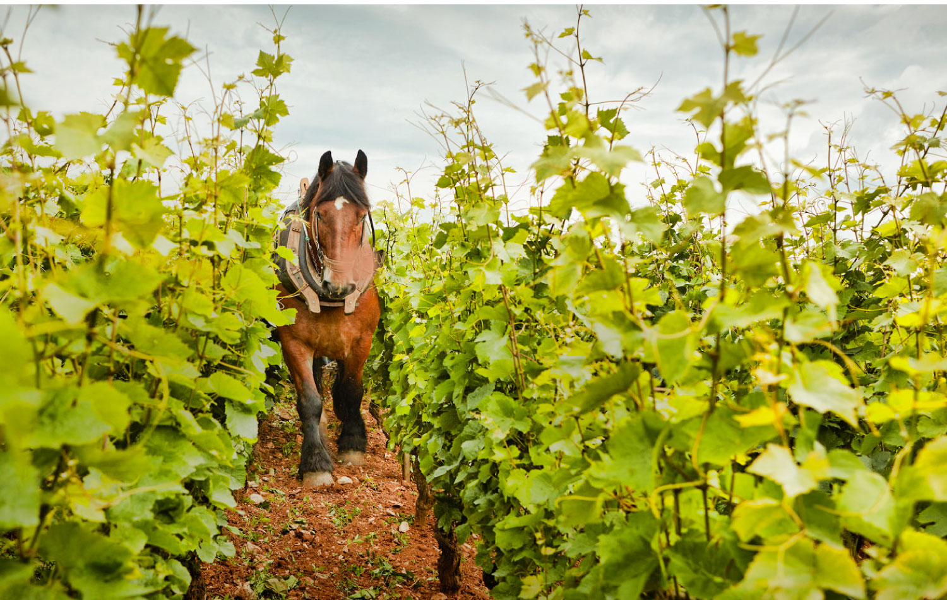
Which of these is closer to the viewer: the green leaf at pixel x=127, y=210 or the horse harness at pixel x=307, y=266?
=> the green leaf
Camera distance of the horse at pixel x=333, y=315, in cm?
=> 369.8 centimetres
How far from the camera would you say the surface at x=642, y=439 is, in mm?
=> 1100 millimetres
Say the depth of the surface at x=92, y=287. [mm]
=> 1073 millimetres
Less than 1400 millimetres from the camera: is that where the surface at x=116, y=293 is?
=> yes
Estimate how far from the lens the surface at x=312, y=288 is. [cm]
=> 347.8 centimetres
